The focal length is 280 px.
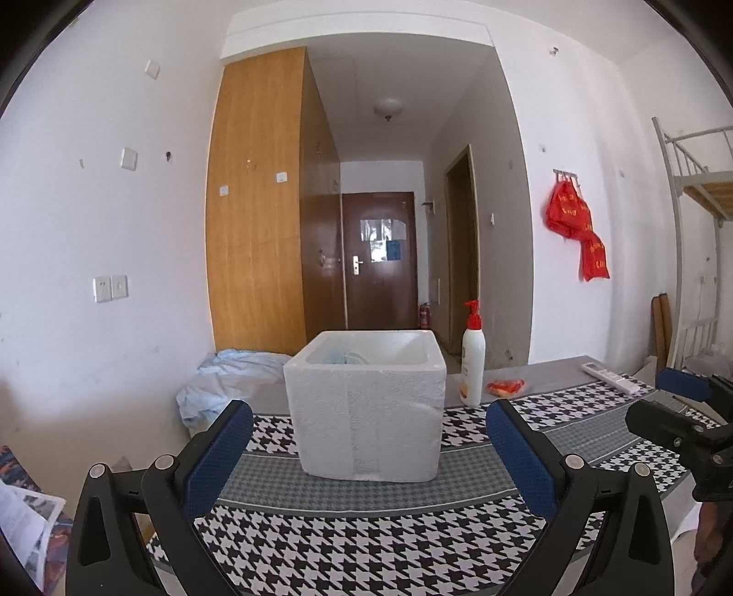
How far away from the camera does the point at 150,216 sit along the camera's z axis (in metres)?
0.906

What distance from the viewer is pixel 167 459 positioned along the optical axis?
63 mm

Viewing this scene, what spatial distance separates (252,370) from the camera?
4.351 ft

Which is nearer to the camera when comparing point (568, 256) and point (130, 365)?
point (130, 365)

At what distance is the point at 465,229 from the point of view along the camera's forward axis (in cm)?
272.2

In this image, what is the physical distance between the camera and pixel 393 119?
7.828 feet

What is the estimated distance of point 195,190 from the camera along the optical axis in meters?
1.237

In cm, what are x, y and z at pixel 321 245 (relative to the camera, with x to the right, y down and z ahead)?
(-36.5, -57.4, 214.9)

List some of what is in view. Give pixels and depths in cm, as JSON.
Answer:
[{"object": "white foam box", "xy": [367, 408], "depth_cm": 29.8}, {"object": "houndstooth table cloth", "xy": [367, 549], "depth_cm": 21.4}]

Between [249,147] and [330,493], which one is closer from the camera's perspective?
[330,493]

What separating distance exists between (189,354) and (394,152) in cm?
345.3

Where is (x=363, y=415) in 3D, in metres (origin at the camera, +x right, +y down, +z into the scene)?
(-0.005, 0.107, 0.300)

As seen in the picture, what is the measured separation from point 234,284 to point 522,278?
65.68 inches

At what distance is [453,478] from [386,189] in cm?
397.9

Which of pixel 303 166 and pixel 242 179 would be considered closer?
pixel 242 179

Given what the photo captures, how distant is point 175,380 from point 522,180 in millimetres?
2132

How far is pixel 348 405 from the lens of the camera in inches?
11.79

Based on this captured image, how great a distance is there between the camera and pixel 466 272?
111.27 inches
